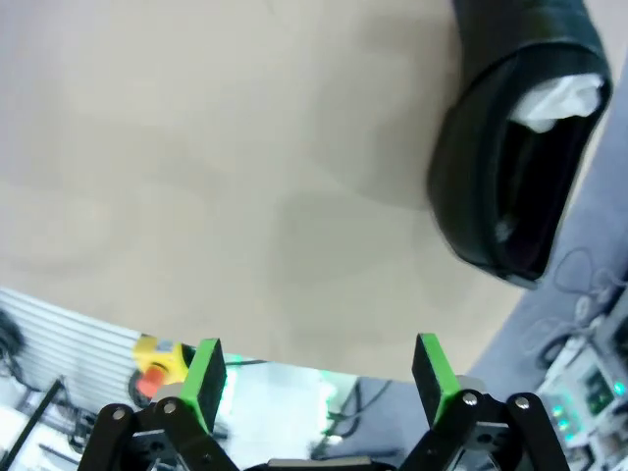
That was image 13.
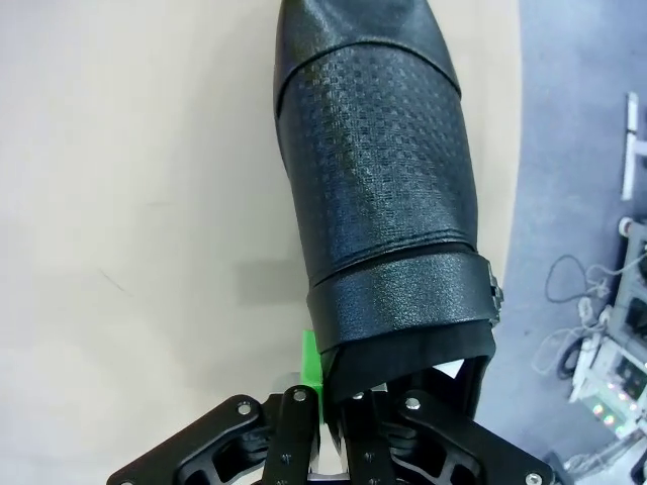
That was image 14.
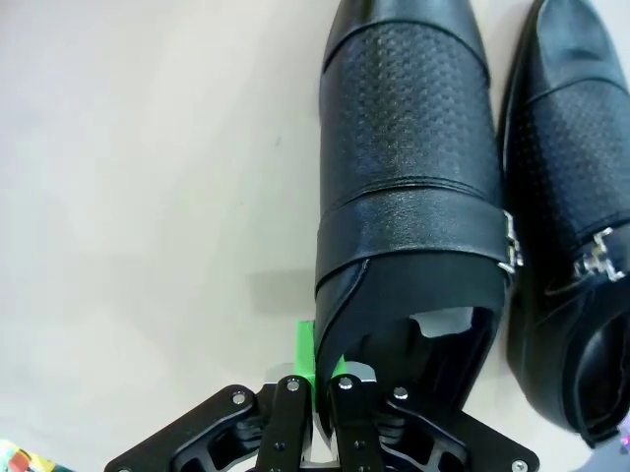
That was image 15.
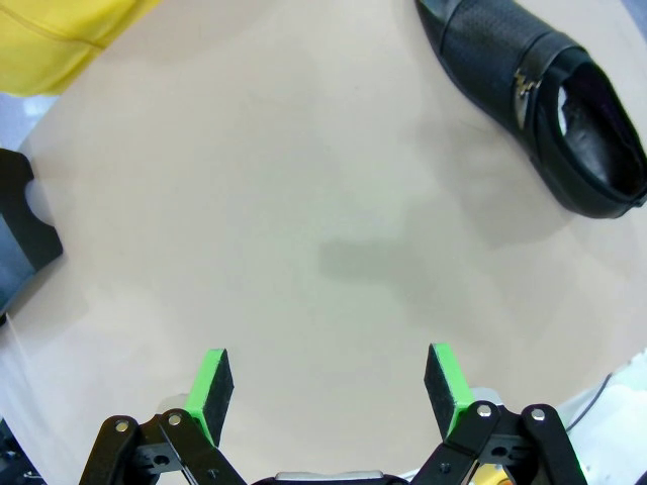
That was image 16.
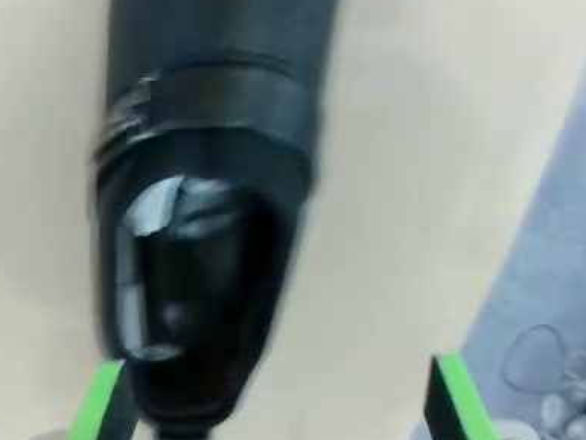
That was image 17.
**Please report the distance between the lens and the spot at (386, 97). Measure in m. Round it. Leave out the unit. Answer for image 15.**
0.12

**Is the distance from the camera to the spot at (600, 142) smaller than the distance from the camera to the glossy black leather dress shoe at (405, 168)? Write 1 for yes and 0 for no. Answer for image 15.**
0

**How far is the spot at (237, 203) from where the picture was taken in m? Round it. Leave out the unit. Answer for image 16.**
0.34

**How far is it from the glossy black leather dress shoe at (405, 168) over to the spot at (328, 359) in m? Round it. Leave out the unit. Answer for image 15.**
0.06

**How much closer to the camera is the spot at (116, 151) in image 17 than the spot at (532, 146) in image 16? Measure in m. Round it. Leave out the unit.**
0.07

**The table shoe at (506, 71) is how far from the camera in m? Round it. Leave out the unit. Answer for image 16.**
0.22

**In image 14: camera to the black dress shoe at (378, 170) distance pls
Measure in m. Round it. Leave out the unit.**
0.10

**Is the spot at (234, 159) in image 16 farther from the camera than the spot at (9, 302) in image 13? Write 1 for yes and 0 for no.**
0

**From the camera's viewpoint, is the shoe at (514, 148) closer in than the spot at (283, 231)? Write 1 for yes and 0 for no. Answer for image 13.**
1

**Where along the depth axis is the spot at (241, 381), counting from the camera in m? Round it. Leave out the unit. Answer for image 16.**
0.37

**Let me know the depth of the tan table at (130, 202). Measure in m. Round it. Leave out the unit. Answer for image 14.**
0.18

